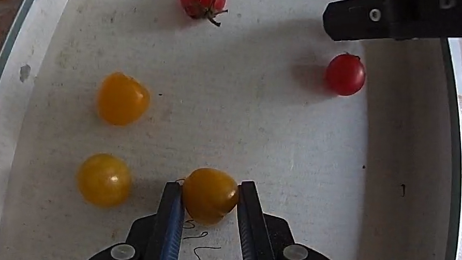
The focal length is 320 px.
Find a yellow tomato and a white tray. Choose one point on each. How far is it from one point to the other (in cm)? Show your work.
Yellow tomato: pixel (210, 194), depth ≈ 11.2 cm
White tray: pixel (44, 24), depth ≈ 14.2 cm
Gap in the image plane ≈ 11.2 cm
Depth gap = 14.2 - 11.2 = 3.0 cm
Straight-line distance = √(gap in the image plane² + depth gap²) = √(11.2² + 3.0²) = 11.6 cm
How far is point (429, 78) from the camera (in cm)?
14.5
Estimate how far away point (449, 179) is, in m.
0.117
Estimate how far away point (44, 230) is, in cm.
12.3
